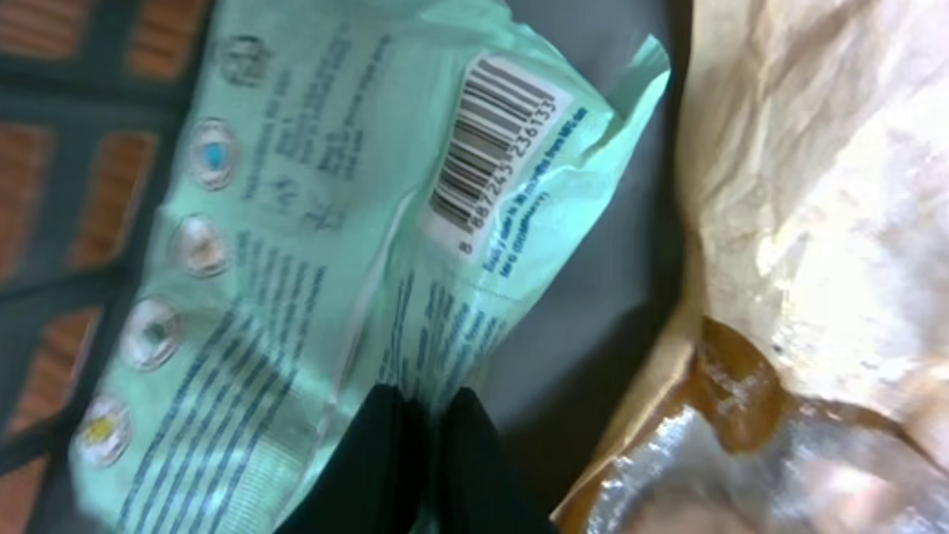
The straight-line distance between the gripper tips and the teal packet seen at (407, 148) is 43 millimetres.
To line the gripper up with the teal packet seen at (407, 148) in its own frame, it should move 1 millimetre left and 40 millimetres up.
